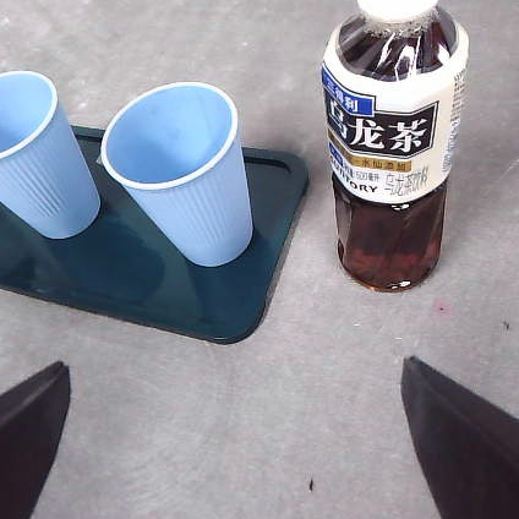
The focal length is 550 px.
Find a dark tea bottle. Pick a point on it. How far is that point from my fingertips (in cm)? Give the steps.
Where the fingertips would meet: pixel (239, 378), depth ~ 12.3 cm
Dark tea bottle: pixel (394, 60), depth ~ 21.7 cm
Forward = object depth - fingertip depth = 21.7 - 12.3 = 9.4 cm
Right of the fingertips ~ 6.2 cm
Down from the fingertips ~ -10.2 cm
Straight-line distance = sqrt(forward**2 + right**2 + down**2) = sqrt(9.4**2 + 6.2**2 + (-10.2)**2) = 15.2 cm
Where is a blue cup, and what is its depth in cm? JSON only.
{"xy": [6, 130], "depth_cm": 40.5}
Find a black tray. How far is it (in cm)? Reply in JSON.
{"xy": [120, 271], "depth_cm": 40.8}
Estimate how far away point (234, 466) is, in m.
0.32
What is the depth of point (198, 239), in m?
0.35
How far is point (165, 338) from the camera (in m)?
0.37
